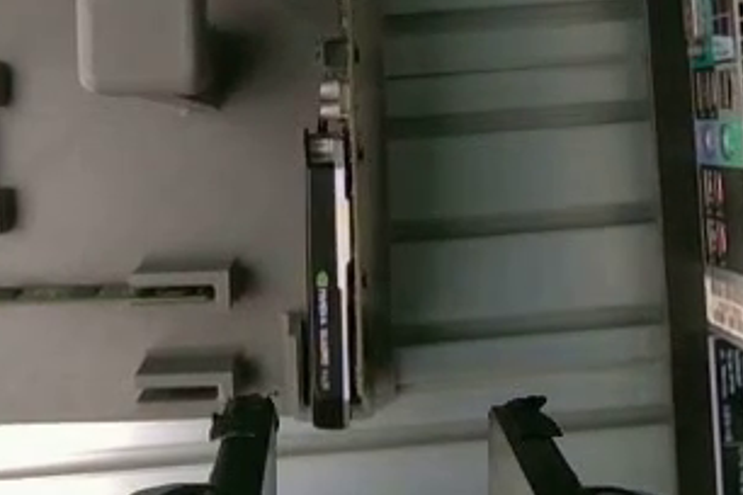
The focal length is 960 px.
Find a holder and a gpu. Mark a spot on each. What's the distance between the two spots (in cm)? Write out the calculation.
Holder: at (139, 35), depth ≈ 22.0 cm
Gpu: at (331, 207), depth ≈ 28.5 cm
Offset across the image ≈ 6.2 cm
Depth offset = 28.5 − 22.0 = 6.5 cm
Total distance = √(offset across the image² + depth offset²) = √(6.2² + 6.5²) = 9.0 cm
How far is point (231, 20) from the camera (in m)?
0.361
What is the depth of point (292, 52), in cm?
36.1
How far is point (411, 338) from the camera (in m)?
0.369
